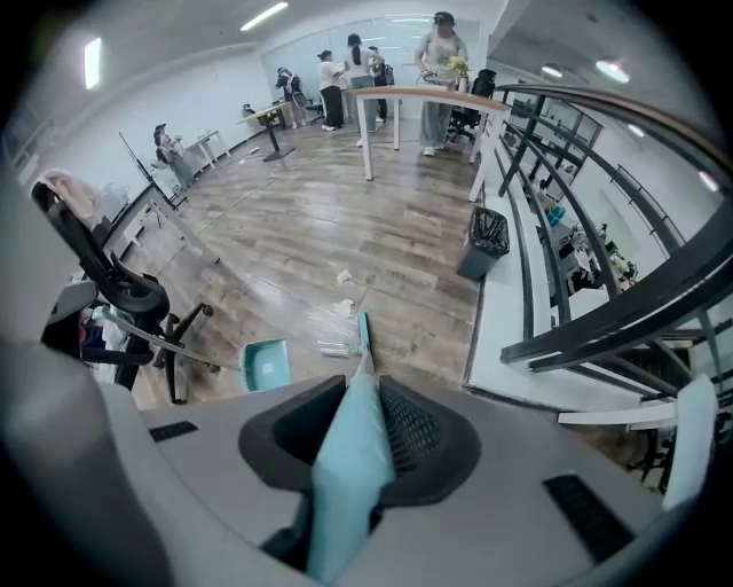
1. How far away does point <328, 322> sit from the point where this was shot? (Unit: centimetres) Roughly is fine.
84 cm
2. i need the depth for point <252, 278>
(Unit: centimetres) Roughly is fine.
101 cm
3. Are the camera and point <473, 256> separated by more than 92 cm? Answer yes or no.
No
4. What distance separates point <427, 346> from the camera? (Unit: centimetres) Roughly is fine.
75 cm
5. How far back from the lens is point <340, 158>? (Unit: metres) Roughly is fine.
1.75 m
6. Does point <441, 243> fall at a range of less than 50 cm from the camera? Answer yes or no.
No
